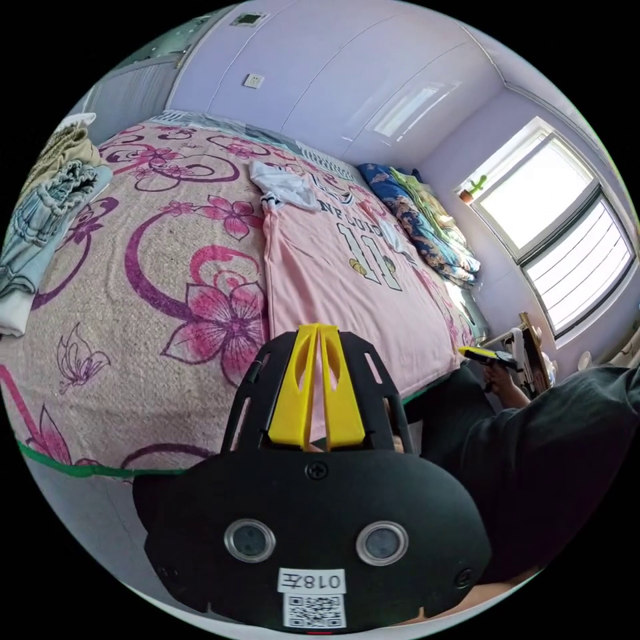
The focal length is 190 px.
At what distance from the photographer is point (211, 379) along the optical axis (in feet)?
0.485

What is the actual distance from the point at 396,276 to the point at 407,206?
736 millimetres

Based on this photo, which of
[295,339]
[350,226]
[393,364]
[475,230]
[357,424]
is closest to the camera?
[357,424]

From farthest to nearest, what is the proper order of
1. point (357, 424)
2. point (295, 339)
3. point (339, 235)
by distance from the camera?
1. point (339, 235)
2. point (295, 339)
3. point (357, 424)

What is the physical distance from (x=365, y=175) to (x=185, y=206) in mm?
1436

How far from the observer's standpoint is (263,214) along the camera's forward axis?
0.312 m

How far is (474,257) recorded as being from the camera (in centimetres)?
104.8

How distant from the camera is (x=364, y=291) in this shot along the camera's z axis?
34.6 cm

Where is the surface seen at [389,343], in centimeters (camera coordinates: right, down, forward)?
(11.6, 3.1, 31.0)

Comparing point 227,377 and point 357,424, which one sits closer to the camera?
point 357,424

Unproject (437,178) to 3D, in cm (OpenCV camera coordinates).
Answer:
(103.1, -131.3, 116.9)

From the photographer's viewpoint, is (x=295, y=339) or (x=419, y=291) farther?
(x=419, y=291)

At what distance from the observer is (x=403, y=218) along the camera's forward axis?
892 millimetres

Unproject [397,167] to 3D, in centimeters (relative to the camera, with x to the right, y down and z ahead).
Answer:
(68.7, -144.3, 126.1)

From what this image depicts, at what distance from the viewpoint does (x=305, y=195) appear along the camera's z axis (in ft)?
1.434

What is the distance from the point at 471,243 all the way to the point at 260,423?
1.677m

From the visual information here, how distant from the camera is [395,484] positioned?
40 millimetres

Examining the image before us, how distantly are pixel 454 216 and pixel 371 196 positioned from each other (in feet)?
2.775

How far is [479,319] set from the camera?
0.955 meters

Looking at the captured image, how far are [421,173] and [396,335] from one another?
191.0cm

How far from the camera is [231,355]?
0.166 metres

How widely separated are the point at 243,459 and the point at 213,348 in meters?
0.136

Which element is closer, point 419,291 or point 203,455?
point 203,455
